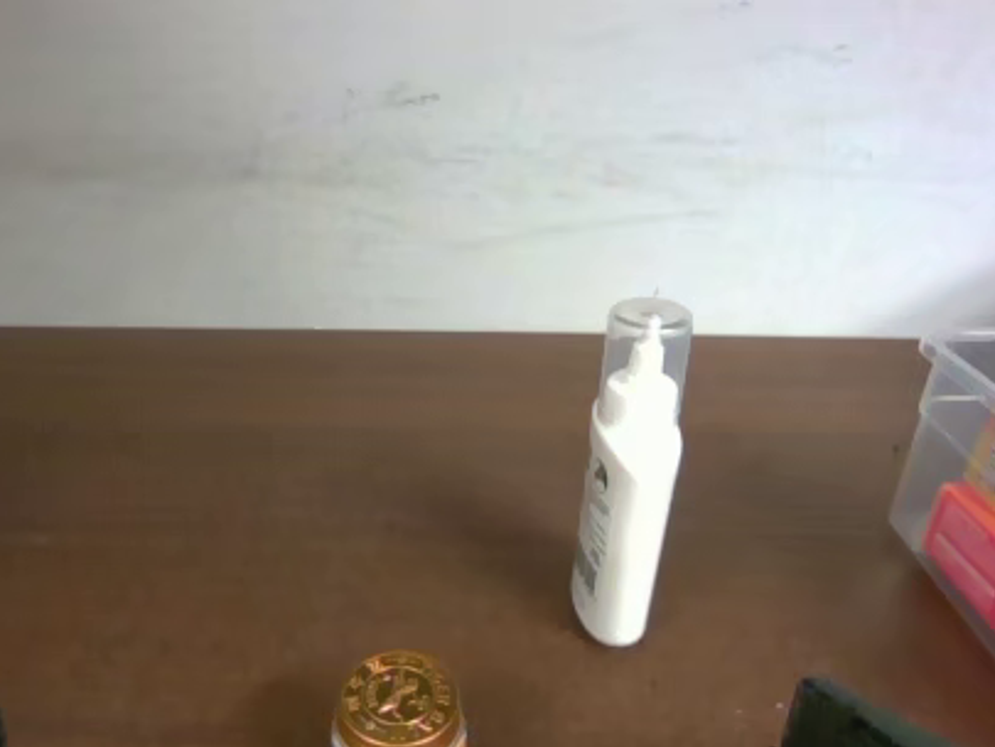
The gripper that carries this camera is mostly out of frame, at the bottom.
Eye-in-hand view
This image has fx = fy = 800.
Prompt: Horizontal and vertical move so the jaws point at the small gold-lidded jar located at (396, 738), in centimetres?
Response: left by 0.3, then down by 11.8

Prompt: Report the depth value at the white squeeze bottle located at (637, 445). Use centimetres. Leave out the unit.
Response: 29.5

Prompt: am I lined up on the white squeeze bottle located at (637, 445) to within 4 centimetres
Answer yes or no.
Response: No

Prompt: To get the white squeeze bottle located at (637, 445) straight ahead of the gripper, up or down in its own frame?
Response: down

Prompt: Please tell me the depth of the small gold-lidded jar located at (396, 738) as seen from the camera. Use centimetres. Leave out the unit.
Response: 24.7

